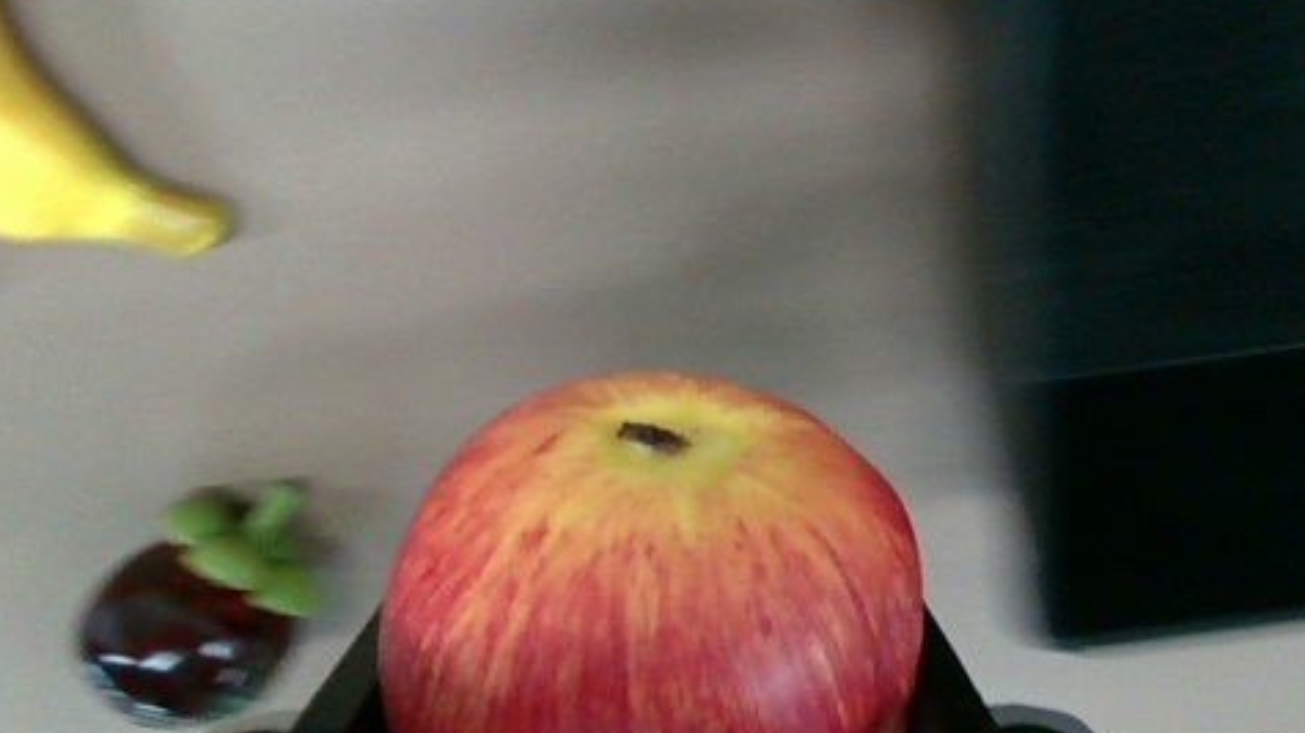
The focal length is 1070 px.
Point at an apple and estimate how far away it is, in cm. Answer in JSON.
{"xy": [652, 610], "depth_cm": 11.8}
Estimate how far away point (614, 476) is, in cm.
12.9
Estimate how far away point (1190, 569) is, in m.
0.257
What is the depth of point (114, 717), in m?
0.381
